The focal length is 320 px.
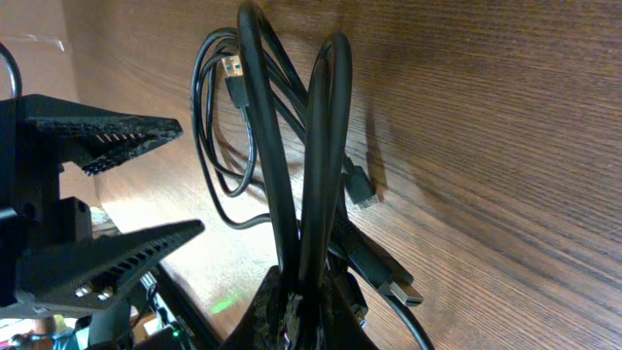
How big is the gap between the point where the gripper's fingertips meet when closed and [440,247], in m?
0.11

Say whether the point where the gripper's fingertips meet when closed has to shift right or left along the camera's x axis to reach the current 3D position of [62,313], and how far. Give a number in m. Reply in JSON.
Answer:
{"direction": "left", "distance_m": 0.123}

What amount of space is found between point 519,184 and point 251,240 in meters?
0.24

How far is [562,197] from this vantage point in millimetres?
131

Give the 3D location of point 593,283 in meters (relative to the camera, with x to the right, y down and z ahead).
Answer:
(0.119, 0.046, 0.130)

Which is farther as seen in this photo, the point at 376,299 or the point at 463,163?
the point at 376,299

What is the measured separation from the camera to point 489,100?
142mm

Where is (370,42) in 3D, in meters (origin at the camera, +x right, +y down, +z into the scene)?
(0.035, -0.074, 0.177)

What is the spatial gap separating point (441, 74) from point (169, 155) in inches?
14.45

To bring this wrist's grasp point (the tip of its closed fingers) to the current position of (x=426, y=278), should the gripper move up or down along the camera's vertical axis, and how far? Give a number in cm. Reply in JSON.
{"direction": "down", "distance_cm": 2.7}

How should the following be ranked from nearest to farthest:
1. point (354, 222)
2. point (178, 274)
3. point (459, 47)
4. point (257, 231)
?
point (459, 47)
point (354, 222)
point (257, 231)
point (178, 274)

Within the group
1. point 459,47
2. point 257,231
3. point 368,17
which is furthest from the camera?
point 257,231

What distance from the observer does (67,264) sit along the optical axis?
14.4cm

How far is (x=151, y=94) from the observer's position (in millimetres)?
418

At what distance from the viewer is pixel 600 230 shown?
125 millimetres

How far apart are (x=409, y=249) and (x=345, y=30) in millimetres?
136

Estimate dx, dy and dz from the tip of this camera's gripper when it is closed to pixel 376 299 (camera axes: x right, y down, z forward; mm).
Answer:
(47, 52, 122)

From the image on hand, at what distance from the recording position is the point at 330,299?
0.07 meters

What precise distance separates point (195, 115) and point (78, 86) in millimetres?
593

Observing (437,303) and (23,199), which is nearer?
(23,199)

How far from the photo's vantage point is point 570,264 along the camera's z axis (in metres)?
0.13

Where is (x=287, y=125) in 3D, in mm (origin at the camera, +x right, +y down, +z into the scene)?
(-16, -36, 237)

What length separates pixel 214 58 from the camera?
0.27 meters

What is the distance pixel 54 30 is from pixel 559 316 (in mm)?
912

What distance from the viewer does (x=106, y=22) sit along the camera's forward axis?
1.594 ft

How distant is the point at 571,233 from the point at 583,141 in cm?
3.9
